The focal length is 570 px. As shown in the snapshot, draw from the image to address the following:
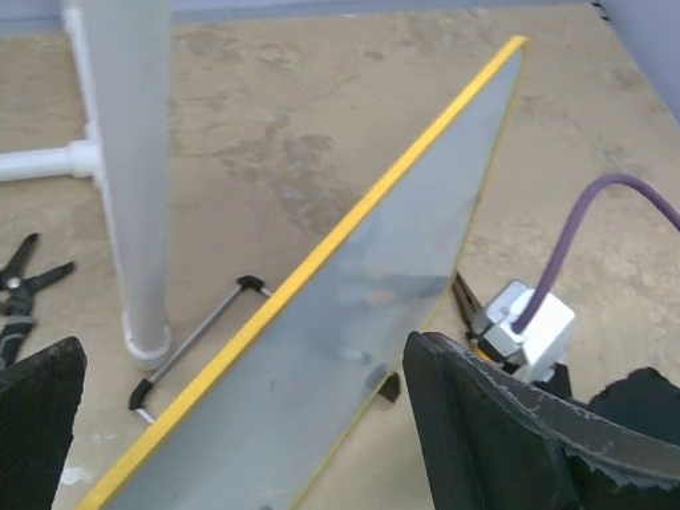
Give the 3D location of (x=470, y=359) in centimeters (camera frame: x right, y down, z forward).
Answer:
(2.6, 2.1, 12.1)

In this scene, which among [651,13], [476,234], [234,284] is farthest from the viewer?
[651,13]

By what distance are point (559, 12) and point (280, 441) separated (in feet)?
2.577

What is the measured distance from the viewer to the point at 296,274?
8.59 inches

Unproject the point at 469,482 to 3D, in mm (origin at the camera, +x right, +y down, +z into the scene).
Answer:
(23, 41, 105)

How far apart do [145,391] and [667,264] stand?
23.07 inches

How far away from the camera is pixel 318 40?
678 mm

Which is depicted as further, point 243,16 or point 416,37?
point 416,37

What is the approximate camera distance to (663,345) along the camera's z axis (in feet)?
2.066

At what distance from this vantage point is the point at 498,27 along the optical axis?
2.592 ft

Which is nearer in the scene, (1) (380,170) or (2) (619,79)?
(1) (380,170)

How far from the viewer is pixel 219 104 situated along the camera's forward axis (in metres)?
0.594

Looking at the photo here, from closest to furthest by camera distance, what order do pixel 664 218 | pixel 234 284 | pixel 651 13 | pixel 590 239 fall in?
pixel 234 284, pixel 590 239, pixel 664 218, pixel 651 13

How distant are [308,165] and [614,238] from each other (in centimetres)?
36.0

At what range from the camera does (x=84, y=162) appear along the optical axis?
0.487 m

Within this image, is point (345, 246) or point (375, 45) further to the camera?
point (375, 45)

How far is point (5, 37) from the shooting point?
0.552 m

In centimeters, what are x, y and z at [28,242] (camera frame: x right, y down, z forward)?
(-26.6, -1.1, 46.2)

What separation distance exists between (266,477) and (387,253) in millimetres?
144

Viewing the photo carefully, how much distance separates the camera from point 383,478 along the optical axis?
0.476m

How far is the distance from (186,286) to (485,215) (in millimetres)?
331

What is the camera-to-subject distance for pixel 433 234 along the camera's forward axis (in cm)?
36.8

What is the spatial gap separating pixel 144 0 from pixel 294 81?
509 mm
